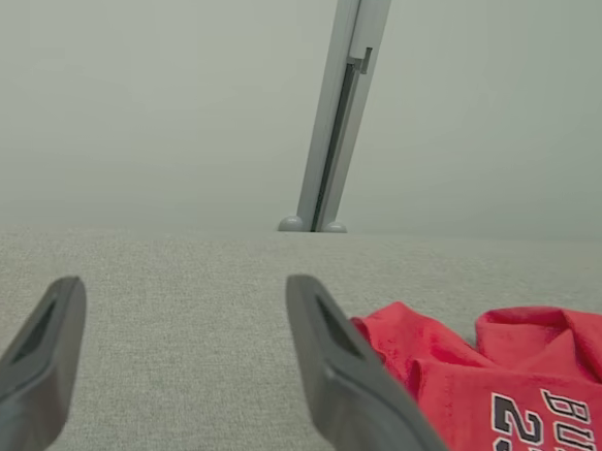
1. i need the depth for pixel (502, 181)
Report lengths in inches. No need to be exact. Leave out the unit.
35
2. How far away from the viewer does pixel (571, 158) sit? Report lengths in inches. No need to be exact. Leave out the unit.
35
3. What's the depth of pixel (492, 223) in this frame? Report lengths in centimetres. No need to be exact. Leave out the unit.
92
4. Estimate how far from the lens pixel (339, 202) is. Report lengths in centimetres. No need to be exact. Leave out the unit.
84
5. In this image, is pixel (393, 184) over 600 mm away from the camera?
yes
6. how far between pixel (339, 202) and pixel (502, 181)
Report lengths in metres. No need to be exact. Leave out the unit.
0.26
